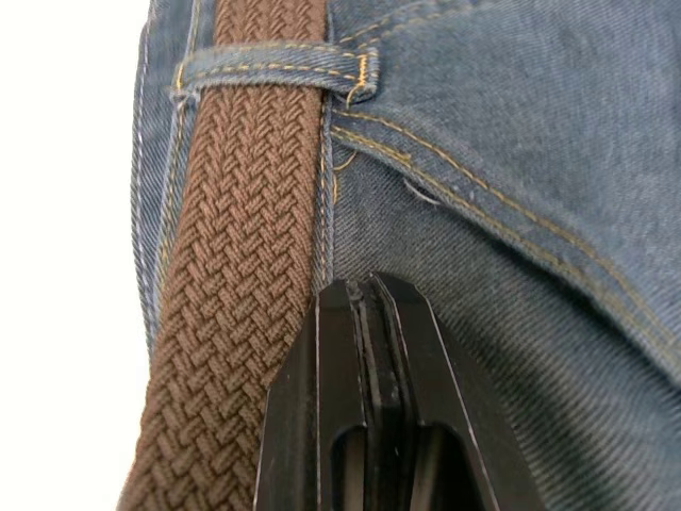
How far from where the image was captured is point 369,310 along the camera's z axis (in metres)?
0.074

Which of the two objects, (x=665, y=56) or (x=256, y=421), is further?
(x=665, y=56)

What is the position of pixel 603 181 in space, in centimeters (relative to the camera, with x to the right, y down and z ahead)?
(5.9, -1.6, 9.3)

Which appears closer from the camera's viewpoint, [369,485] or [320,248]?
[369,485]

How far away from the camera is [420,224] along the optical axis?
0.324ft

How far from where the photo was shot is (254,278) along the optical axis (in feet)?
0.300

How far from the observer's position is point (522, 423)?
8.0 cm

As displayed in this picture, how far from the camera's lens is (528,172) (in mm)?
93

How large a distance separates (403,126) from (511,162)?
2.7 cm

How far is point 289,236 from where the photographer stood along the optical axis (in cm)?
9.8

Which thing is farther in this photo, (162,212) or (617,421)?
(162,212)

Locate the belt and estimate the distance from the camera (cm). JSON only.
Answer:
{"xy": [246, 277], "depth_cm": 9.1}

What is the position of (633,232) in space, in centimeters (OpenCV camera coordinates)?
(6.3, -0.4, 8.9)

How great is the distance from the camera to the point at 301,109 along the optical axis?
10.7 centimetres

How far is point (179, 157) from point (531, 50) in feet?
0.310

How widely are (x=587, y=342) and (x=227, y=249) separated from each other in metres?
0.077

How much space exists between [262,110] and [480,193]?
58 mm

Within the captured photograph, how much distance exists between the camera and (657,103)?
0.101m
